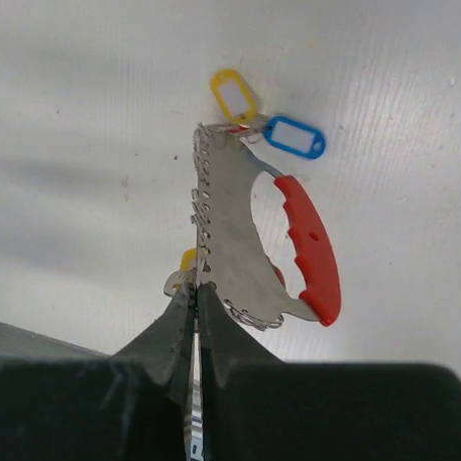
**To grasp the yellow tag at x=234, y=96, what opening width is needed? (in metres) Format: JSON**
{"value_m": 0.024}

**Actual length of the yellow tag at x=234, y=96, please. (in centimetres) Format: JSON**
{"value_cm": 4.2}

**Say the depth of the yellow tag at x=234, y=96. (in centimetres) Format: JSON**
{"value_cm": 29.4}

